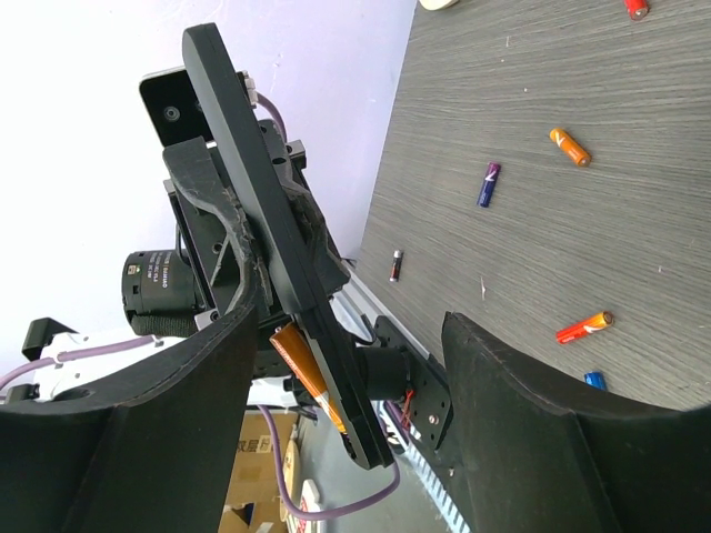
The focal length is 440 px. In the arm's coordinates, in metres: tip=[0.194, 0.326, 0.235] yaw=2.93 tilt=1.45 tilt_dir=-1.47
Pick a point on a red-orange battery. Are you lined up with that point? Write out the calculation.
Red-orange battery: at (603, 319)
Going straight down, the gripper lands at: (349, 318)
Gap right in the image ≈ -0.061 m, after correcting for the viewing angle (in raw pixels, the point is right of the landing spot)
Gap up in the image ≈ 0.034 m
Image right, in the arm's axes = (cos(yaw), sin(yaw)) = (cos(2.93), sin(2.93)) = (-0.978, 0.210)
Image up, in the arm's axes = (-sin(yaw), cos(yaw)) = (-0.210, -0.978)
Move = gap right × image right + gap up × image up = -0.061 × (-0.978, 0.210) + 0.034 × (-0.210, -0.978) = (0.053, -0.046) m
Goal = tip + move = (0.194, 0.326) + (0.053, -0.046) = (0.247, 0.280) m
Length of the move = √(0.053² + (-0.046)²) = 0.070 m
Lined up (within 0.02 m)? 0.070 ≥ 0.02, so no
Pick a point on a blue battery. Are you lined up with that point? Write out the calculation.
Blue battery: at (492, 172)
Going straight down, the gripper lands at: (349, 318)
Gap right in the image ≈ -0.144 m, after correcting for the viewing angle (in raw pixels, the point is right of the landing spot)
Gap up in the image ≈ 0.193 m
Image right, in the arm's axes = (cos(yaw), sin(yaw)) = (cos(2.93), sin(2.93)) = (-0.978, 0.210)
Image up, in the arm's axes = (-sin(yaw), cos(yaw)) = (-0.210, -0.978)
Move = gap right × image right + gap up × image up = -0.144 × (-0.978, 0.210) + 0.193 × (-0.210, -0.978) = (0.100, -0.219) m
Goal = tip + move = (0.194, 0.326) + (0.100, -0.219) = (0.294, 0.107) m
Length of the move = √(0.100² + (-0.219)²) = 0.241 m
Lined up (within 0.02 m)? 0.241 ≥ 0.02, so no
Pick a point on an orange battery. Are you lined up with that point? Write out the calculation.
Orange battery: at (567, 143)
Going straight down, the gripper lands at: (349, 318)
Gap right in the image ≈ -0.059 m, after correcting for the viewing angle (in raw pixels, the point is right of the landing spot)
Gap up in the image ≈ 0.168 m
Image right, in the arm's axes = (cos(yaw), sin(yaw)) = (cos(2.93), sin(2.93)) = (-0.978, 0.210)
Image up, in the arm's axes = (-sin(yaw), cos(yaw)) = (-0.210, -0.978)
Move = gap right × image right + gap up × image up = -0.059 × (-0.978, 0.210) + 0.168 × (-0.210, -0.978) = (0.022, -0.177) m
Goal = tip + move = (0.194, 0.326) + (0.022, -0.177) = (0.216, 0.149) m
Length of the move = √(0.022² + (-0.177)²) = 0.178 m
Lined up (within 0.02 m)? 0.178 ≥ 0.02, so no
